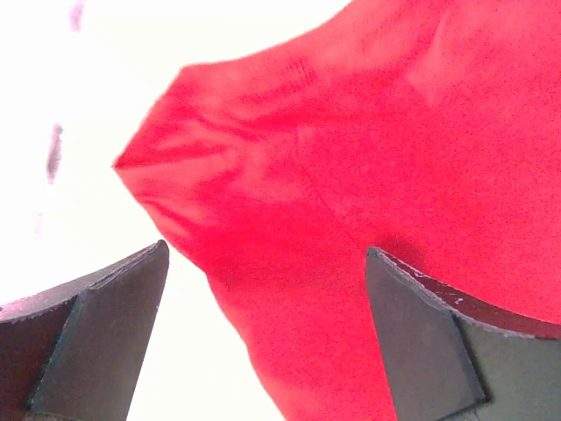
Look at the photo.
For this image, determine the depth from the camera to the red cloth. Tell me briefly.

Roughly 16.2 centimetres.

